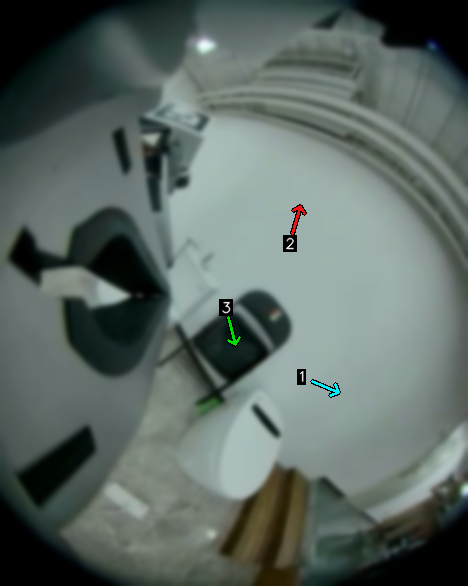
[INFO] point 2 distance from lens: 0.98 meters
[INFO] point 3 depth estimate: 0.95 meters
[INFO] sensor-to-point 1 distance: 0.77 meters
